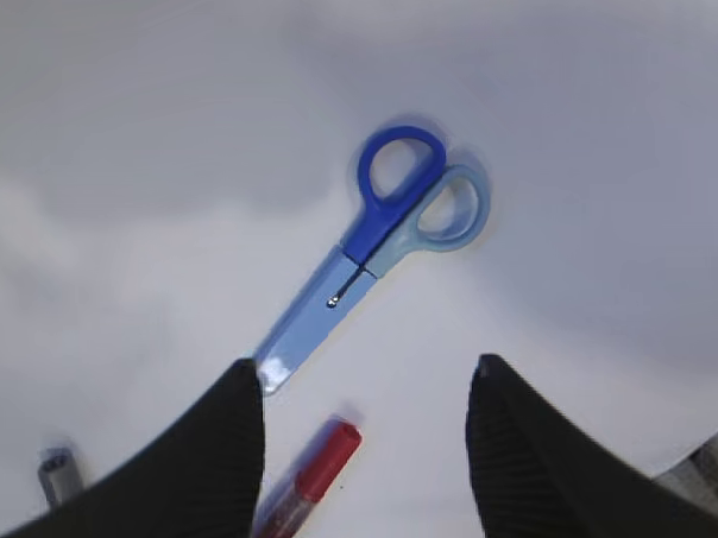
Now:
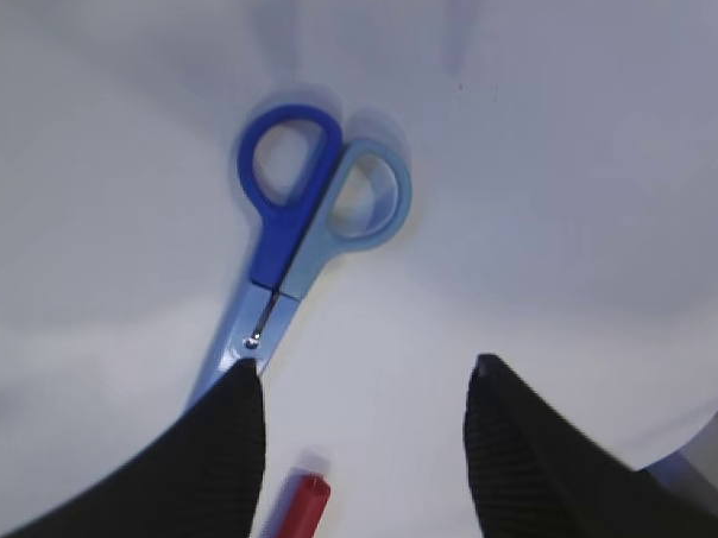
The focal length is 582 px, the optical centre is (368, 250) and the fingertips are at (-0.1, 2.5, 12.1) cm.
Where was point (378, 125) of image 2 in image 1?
[475, 158]
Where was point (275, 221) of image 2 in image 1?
[375, 211]
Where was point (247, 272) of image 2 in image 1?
[344, 244]
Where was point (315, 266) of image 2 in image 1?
[397, 255]
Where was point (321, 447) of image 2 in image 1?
[360, 401]
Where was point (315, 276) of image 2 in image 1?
[395, 262]
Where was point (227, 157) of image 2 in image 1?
[351, 154]
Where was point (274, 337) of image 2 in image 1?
[349, 303]
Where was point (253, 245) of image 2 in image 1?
[352, 225]
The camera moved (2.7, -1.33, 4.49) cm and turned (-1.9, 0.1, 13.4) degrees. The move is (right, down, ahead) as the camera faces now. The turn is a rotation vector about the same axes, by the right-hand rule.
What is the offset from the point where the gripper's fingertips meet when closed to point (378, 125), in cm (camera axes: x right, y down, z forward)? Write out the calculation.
In image 1: (475, 158)
Lens distortion: small
With the camera's turn undone = (475, 158) rotated by (1.9, -0.1, -13.4) degrees = (448, 116)
Disparity in x = 448 − 378 = 70 px
Pixels from centre = 448 − 368 = 80 px
Depth = (focal length × move right − pixels from centre × move ahead) ÷ disparity = (582 × 2.7 − 80 × 4.49) ÷ 70 = (1571.4 − 359.2) ÷ 70 = 1212.2 ÷ 70 = 17.3 cm
Right of the camera = (x − centre x) × depth ÷ focal length = (378 − 368) × 17.3 ÷ 582 = 0.3 cm
Down from the camera = (y − centre y) × depth ÷ focal length = (125 − 250) × 17.3 ÷ 582 = -3.7 cm
From the fingertips = (right, down, depth) − fingertips = (0.3, -3.7, 17.3) − (-0.1, 2.5, 12.1) = (0.4, -6.2, 5.2) cm
Between the fingers? no
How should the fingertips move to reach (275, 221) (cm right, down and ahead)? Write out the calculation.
In image 1: (375, 211)
Lens distortion: small
With the camera's turn undone = (375, 211) rotated by (1.9, -0.1, -13.4) degrees = (363, 191)
Disparity in x = 363 − 275 = 88 px
Pixels from centre = 363 − 368 = -5 px
Depth = (focal length × move right − pixels from centre × move ahead) ÷ disparity = (582 × 2.7 − (-5) × 4.49) ÷ 88 = (1571.4 − (-22.45)) ÷ 88 = 1593.85 ÷ 88 = 18.1 cm
Right of the camera = (x − centre x) × depth ÷ focal length = (275 − 368) × 18.1 ÷ 582 = -2.9 cm
Down from the camera = (y − centre y) × depth ÷ focal length = (221 − 250) × 18.1 ÷ 582 = -0.9 cm
From the fingertips = (right, down, depth) − fingertips = (-2.9, -0.9, 18.1) − (-0.1, 2.5, 12.1) = (-2.8, -3.4, 6.0) cm
Between the fingers? no
